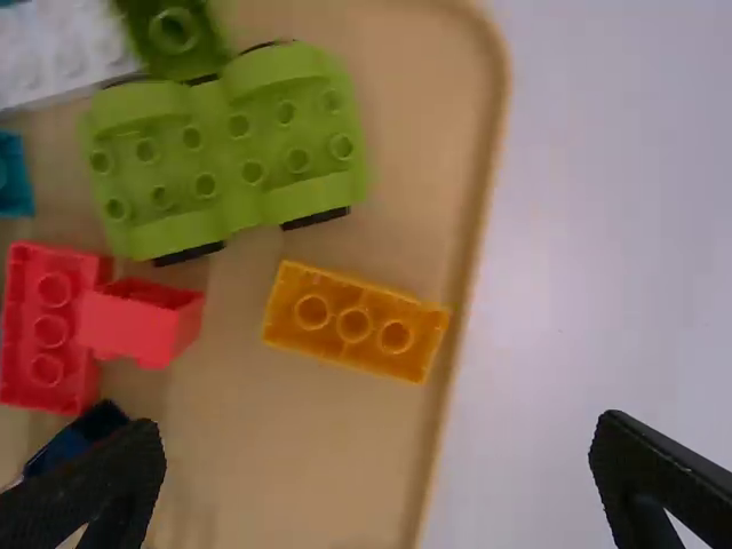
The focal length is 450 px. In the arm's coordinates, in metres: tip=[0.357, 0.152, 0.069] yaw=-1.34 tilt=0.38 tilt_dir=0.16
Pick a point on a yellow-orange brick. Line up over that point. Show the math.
Yellow-orange brick: at (353, 326)
Spot straight below the gripper: (371, 352)
Gap right in the picture ≈ -0.007 m
Gap up in the picture ≈ 0.011 m
Picture right, in the arm's axes = (cos(yaw), sin(yaw)) = (cos(-1.34), sin(-1.34)) = (0.229, -0.973)
Picture up, in the arm's axes = (-sin(yaw), cos(yaw)) = (0.973, 0.229)
Move = gap right * picture right + gap up * picture up = -0.007 * (0.229, -0.973) + 0.011 * (0.973, 0.229) = (0.009, 0.009) m
Goal = tip + move = (0.357, 0.152) + (0.009, 0.009) = (0.366, 0.161) m
Distance to move = sqrt(0.009^2 + 0.009^2) = 0.013 m
Lined up before the move (within 0.02 m)? 0.013 < 0.02, so yes
